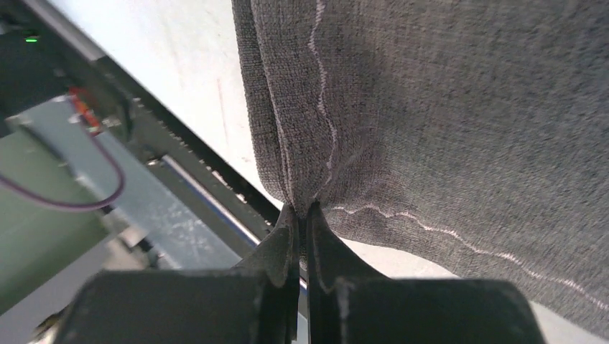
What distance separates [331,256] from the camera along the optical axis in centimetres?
8.2

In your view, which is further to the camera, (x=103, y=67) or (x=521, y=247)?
(x=103, y=67)

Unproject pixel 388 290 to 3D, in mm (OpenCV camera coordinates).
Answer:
(8, 12, 32)

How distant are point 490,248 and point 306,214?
86 millimetres

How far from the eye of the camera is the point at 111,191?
0.558 m

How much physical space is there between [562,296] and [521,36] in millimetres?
110

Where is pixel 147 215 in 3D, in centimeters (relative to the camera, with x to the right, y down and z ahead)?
(-26.1, 7.1, 50.3)

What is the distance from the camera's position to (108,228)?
2.464 ft

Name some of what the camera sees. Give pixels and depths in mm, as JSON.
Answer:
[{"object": "cloth", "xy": [467, 107], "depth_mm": 110}]

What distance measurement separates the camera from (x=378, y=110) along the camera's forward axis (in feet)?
0.430

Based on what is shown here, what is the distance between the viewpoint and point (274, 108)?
118 millimetres

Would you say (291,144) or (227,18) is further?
(227,18)

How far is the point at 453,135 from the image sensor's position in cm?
11.9

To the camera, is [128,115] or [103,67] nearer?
[103,67]

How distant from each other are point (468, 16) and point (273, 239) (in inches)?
3.55

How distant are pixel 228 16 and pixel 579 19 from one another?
0.429ft

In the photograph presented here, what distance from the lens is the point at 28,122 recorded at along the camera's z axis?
1.967 ft

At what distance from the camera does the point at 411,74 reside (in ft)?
0.374
